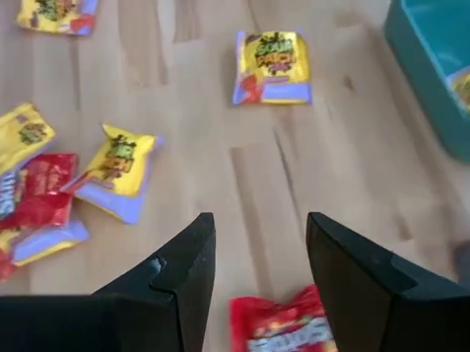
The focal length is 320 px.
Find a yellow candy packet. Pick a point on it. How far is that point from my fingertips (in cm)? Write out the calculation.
Where the fingertips would meet: pixel (269, 230), depth ≈ 10.9 cm
Yellow candy packet: pixel (272, 52), depth ≈ 29.9 cm
Forward = object depth - fingertip depth = 29.9 - 10.9 = 19.0 cm
Right of the fingertips ≈ 2.1 cm
Down from the fingertips ≈ -13.4 cm
Straight-line distance = √(forward² + right² + down²) = √(19.0² + 2.1² + (-13.4)²) = 23.3 cm
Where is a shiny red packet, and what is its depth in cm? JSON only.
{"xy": [22, 203], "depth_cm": 24.7}
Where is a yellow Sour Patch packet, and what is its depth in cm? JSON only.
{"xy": [16, 137], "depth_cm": 28.0}
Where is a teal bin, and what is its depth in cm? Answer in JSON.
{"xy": [444, 34], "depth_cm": 32.1}
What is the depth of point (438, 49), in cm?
31.5
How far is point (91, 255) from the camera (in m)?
0.260
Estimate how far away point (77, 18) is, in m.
0.336
